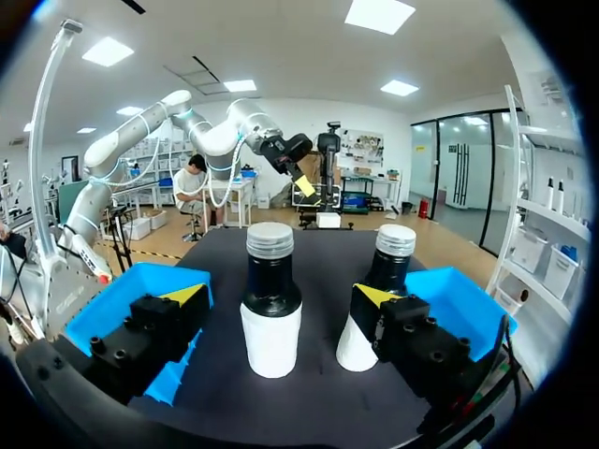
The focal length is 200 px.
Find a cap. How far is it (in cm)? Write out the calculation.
Pixel: (269, 240)
Edges: (246, 240), (293, 240)
Apparent size = 293 - 246 = 47 px
Real size ≈ 3.8 cm
Depth = focal length · real size / apparent size = 200 · 3.8 / 47 = 16.2 cm
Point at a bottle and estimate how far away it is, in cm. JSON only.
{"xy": [271, 306], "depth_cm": 15.9}
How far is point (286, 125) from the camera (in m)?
4.026
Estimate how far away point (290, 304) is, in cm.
16.6
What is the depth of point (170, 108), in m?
0.569
